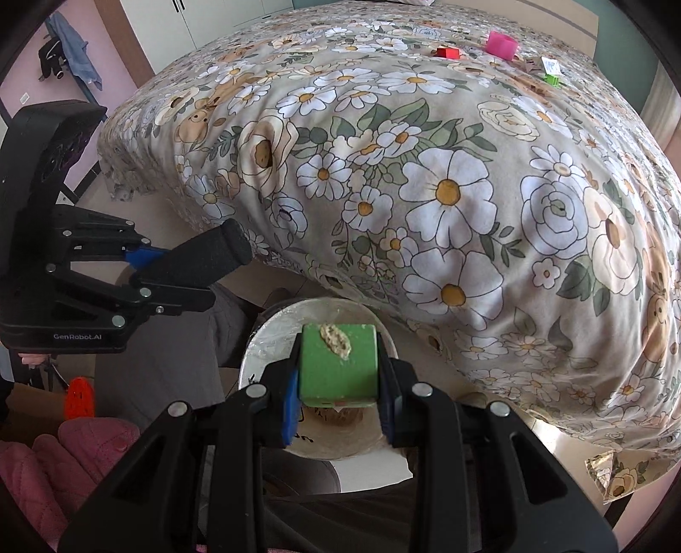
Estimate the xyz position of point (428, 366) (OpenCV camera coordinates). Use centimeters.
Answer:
(22.5, 21.9, 59.6)

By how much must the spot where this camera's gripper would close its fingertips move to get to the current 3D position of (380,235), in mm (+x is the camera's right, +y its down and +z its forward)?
(33, -71, 75)

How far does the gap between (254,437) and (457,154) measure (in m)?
0.208

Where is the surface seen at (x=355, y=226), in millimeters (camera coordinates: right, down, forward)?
(15, -44, 214)

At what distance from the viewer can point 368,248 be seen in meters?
0.217

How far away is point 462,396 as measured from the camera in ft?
1.776

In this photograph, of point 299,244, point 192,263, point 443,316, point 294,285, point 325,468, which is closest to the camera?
point 192,263

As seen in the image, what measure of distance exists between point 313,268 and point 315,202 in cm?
11.2

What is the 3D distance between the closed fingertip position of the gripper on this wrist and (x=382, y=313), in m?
0.283

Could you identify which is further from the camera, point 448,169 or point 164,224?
point 164,224

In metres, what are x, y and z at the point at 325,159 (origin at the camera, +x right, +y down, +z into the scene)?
(-0.010, -0.103, 0.208)

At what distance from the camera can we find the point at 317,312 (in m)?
0.432

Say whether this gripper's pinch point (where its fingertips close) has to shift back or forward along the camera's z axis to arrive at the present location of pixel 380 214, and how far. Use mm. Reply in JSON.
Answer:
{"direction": "forward", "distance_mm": 67}

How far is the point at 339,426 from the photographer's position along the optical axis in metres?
0.498

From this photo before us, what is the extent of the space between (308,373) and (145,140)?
0.497m

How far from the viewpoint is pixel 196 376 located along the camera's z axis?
27.8 cm

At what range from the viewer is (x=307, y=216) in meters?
0.241

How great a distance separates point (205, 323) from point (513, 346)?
36.9 centimetres

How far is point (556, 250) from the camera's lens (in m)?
0.135

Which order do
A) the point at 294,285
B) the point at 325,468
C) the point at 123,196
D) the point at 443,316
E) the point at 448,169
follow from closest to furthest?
the point at 448,169
the point at 443,316
the point at 325,468
the point at 294,285
the point at 123,196

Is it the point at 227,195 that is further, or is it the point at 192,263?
the point at 227,195

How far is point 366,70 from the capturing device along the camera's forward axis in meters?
0.244

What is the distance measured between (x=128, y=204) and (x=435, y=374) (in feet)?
4.515

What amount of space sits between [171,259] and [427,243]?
0.177m

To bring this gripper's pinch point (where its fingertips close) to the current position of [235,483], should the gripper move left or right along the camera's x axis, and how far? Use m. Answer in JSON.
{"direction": "left", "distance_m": 0.024}

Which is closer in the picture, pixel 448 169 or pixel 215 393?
pixel 448 169

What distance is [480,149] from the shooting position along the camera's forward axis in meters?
0.161
